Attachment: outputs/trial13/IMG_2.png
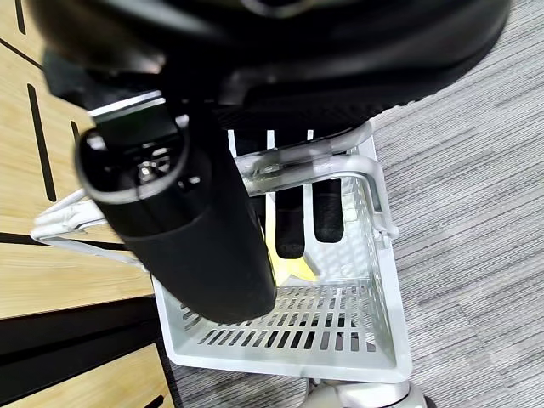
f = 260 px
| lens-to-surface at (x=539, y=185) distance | 57 cm. |
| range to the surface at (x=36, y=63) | 61 cm. |
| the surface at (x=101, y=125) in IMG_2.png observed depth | 5 cm. |
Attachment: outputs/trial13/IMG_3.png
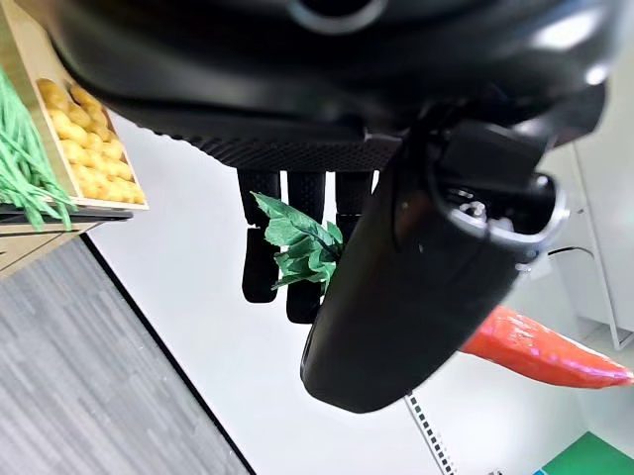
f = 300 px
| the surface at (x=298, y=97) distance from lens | 5 cm. |
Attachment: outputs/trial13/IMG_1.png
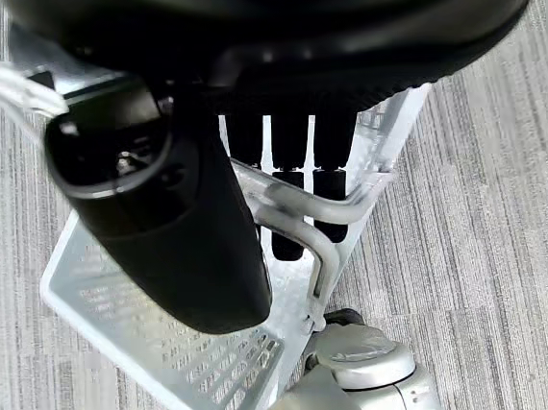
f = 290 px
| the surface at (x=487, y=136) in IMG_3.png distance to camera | 5 cm. |
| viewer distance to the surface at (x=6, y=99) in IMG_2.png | 48 cm. |
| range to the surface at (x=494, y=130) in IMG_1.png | 63 cm. |
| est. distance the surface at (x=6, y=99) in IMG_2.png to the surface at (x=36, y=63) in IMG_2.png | 21 cm. |
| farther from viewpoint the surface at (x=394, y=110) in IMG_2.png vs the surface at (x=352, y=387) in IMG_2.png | The surface at (x=394, y=110) in IMG_2.png. |
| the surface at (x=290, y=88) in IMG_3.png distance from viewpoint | 5 cm. |
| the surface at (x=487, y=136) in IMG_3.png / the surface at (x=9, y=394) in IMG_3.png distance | 141 cm. |
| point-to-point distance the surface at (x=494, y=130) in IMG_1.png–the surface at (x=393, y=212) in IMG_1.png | 27 cm. |
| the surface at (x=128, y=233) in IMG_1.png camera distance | 5 cm. |
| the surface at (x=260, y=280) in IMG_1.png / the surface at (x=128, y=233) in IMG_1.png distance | 4 cm. |
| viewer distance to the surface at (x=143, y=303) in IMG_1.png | 36 cm. |
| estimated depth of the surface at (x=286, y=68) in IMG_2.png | 5 cm. |
